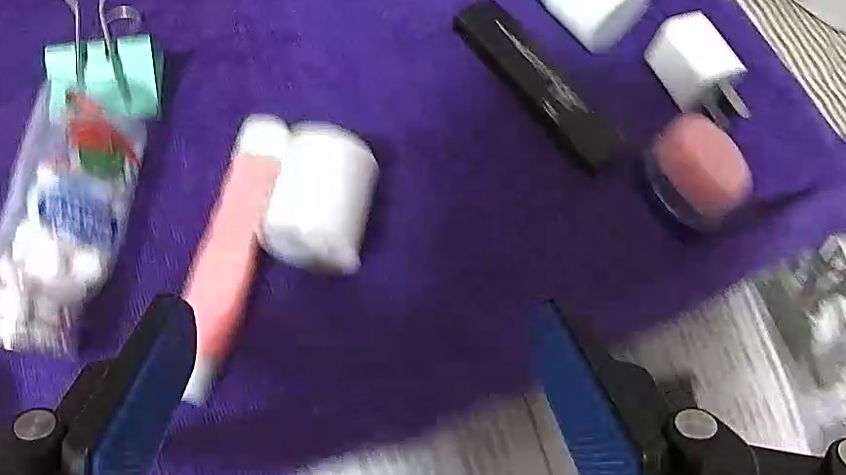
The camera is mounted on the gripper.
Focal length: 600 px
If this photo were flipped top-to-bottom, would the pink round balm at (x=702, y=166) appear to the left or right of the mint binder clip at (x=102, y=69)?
right

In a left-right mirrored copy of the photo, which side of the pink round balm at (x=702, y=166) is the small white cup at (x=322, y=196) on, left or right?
right

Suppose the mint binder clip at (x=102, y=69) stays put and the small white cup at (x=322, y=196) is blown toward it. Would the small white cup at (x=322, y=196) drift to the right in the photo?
no

